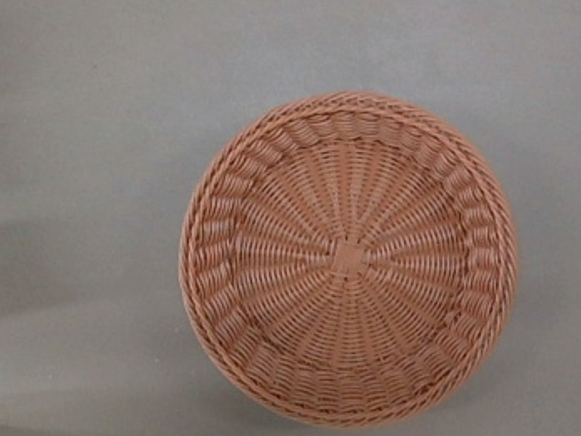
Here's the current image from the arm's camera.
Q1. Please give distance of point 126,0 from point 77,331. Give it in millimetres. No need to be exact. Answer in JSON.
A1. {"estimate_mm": 313}

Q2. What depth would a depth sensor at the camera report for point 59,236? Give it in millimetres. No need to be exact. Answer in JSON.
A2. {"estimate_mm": 636}

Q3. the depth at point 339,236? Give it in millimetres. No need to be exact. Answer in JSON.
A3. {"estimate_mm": 600}

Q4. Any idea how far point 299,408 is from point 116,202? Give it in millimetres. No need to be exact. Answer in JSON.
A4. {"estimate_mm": 257}

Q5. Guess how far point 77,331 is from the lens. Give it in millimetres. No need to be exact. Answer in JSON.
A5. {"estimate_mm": 641}

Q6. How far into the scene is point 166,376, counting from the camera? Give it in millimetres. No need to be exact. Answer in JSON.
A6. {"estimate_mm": 636}

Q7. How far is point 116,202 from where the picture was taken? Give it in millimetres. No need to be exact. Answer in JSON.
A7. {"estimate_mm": 630}

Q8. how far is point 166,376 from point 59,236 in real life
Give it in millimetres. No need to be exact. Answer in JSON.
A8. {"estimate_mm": 167}

